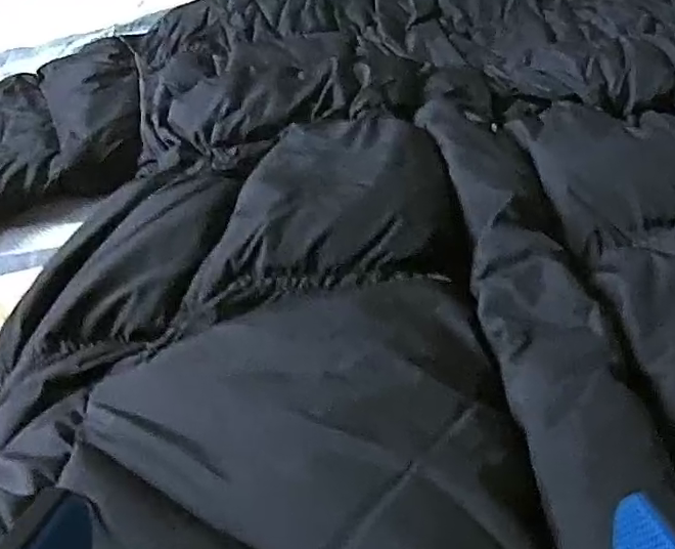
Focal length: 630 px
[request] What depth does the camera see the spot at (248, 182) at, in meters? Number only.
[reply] 0.334
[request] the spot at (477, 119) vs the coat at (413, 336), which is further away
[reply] spot at (477, 119)
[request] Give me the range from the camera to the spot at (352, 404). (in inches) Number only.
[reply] 7.9
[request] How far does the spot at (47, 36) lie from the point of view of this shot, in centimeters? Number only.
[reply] 71.1
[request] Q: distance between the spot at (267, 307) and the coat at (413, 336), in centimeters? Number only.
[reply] 6.6
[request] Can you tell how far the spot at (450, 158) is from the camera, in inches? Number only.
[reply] 12.9
